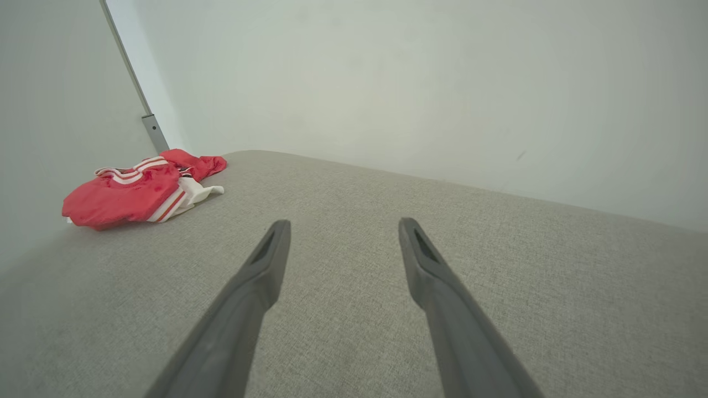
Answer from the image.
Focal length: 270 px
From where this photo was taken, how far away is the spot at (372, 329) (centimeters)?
19.0 cm.
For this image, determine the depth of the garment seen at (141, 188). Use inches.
13.8 in.
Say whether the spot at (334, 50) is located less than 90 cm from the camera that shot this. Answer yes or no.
Yes.
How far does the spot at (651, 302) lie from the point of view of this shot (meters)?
0.181 m.
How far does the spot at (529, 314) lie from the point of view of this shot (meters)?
0.185 m.
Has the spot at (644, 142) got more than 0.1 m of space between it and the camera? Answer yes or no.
Yes.
